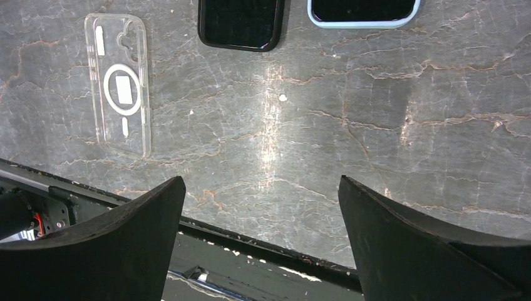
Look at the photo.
<question>With pixel x increasing to the right, is the case at (115,31)'s x-coordinate minus the image centre's x positive or negative?</question>
<answer>negative</answer>
<question>If the case at (115,31) were pushed directly toward the centre of the photo, which way would it move in the image, left or right?</question>
<answer>right</answer>
